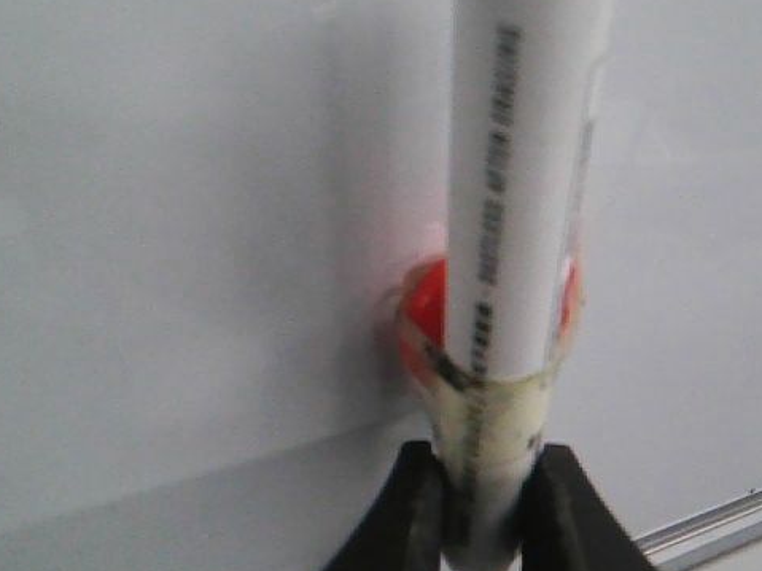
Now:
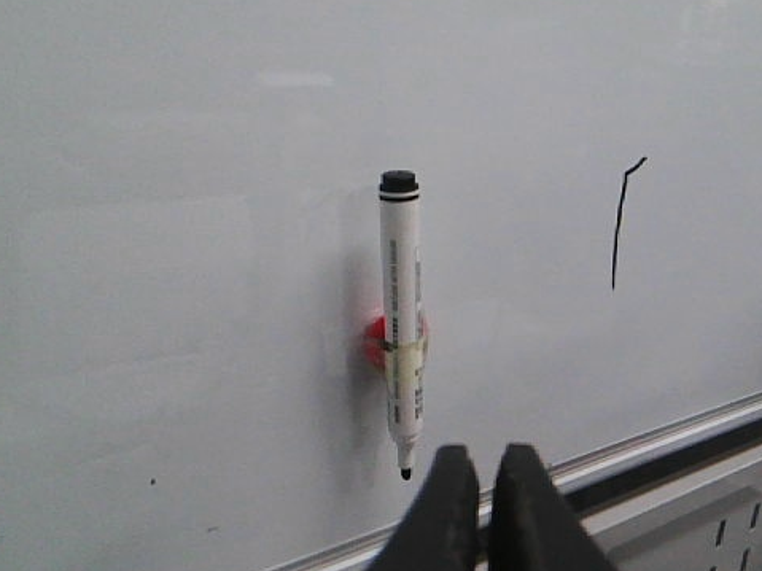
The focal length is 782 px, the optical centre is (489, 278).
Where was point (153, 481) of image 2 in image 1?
out of view
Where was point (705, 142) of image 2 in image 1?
out of view
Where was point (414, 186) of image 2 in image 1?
out of view
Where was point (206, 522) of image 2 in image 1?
out of view
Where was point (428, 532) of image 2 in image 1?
on the gripper
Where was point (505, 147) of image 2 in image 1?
out of view
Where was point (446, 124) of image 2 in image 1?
out of view
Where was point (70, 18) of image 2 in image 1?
out of view
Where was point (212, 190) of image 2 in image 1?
out of view
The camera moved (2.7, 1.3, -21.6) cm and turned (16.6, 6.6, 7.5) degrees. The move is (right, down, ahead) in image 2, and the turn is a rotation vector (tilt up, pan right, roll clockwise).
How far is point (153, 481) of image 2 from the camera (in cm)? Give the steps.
In image 1: out of view, so can't triangulate
Estimated depth ~ 29.2 cm
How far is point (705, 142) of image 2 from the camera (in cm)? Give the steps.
In image 1: out of view, so can't triangulate
Estimated depth ~ 41.1 cm
